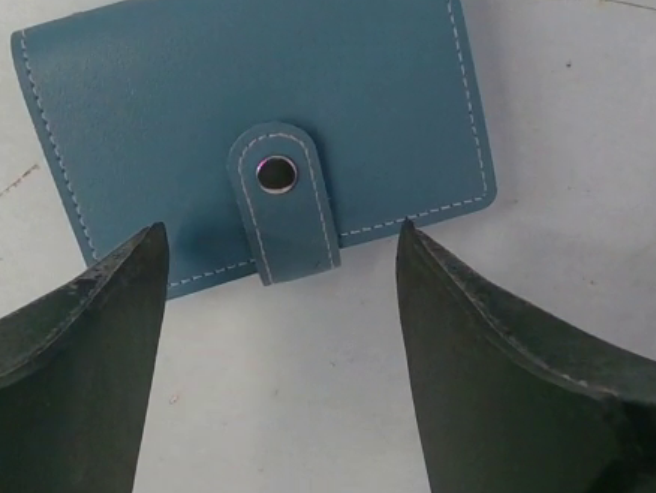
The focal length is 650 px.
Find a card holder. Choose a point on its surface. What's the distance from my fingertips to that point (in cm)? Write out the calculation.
Where the fingertips would meet: pixel (280, 240), depth ~ 14.9 cm
Card holder: pixel (283, 72), depth ~ 15.3 cm
Ahead = object depth - fingertip depth = 15.3 - 14.9 = 0.4 cm
Right of the fingertips ~ 0.1 cm
Down from the fingertips ~ -3.9 cm
Total distance = sqrt(ahead**2 + right**2 + down**2) = sqrt(0.4**2 + 0.1**2 + (-3.9)**2) = 3.9 cm
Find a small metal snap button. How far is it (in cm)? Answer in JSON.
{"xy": [274, 173], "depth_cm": 15.4}
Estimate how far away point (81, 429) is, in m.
0.086
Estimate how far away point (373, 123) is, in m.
0.156
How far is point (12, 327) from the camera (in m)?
0.088
